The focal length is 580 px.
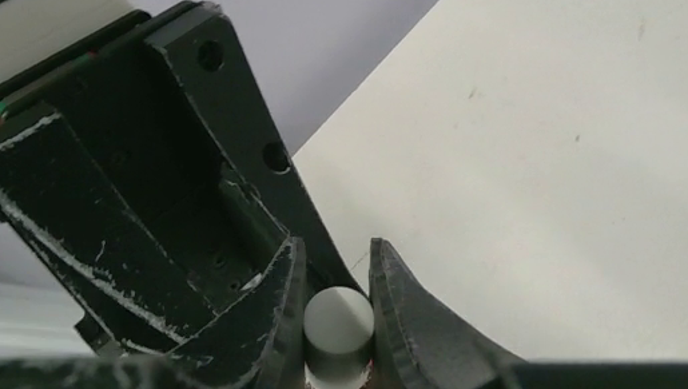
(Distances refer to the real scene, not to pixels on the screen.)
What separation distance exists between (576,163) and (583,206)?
0.135 feet

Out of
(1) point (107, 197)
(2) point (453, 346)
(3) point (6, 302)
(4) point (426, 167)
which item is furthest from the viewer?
(4) point (426, 167)

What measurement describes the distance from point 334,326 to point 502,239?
15.42 inches

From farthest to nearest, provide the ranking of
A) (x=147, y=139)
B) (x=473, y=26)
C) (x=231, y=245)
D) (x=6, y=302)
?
1. (x=473, y=26)
2. (x=6, y=302)
3. (x=231, y=245)
4. (x=147, y=139)

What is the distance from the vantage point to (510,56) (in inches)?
22.90

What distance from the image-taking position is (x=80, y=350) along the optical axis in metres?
0.445

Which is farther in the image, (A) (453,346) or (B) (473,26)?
(B) (473,26)

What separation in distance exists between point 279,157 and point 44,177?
6.1 centimetres

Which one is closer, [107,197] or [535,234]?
[107,197]

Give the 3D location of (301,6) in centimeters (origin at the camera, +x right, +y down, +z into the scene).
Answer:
(-5.1, -22.5, 68.2)

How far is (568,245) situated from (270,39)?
1.382 ft

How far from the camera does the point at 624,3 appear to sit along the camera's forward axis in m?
0.526

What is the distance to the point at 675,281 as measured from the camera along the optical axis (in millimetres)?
390

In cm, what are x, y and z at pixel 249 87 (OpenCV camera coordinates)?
(-2.6, -2.9, 15.7)

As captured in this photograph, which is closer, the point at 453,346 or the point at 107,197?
the point at 453,346

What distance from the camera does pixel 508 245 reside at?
0.482 meters

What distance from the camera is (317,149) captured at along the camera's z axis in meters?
0.706

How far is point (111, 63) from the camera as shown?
0.145 metres

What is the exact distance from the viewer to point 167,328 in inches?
5.65

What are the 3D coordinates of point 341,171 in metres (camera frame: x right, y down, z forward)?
(-0.003, -0.026, 0.658)

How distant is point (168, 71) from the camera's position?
14.6 cm

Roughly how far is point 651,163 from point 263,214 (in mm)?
382

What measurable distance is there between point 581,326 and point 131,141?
36.1 cm
